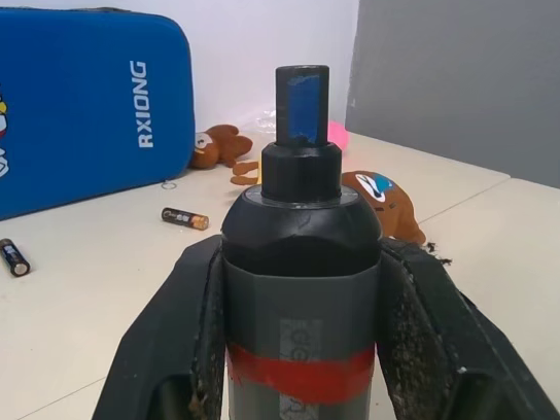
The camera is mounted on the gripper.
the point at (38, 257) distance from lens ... 332 mm.
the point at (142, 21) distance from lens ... 420 mm.
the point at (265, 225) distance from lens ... 79 mm.
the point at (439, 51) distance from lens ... 759 mm.
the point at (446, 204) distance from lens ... 495 mm.
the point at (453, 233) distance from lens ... 429 mm.
